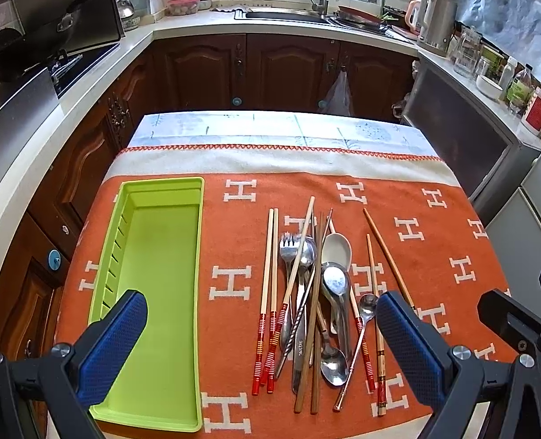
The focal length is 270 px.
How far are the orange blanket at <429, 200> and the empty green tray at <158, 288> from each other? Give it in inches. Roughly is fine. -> 18 inches
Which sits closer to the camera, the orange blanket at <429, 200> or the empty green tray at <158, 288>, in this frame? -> the empty green tray
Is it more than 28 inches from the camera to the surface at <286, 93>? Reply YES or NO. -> YES
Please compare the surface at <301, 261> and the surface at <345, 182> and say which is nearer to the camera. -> the surface at <301, 261>
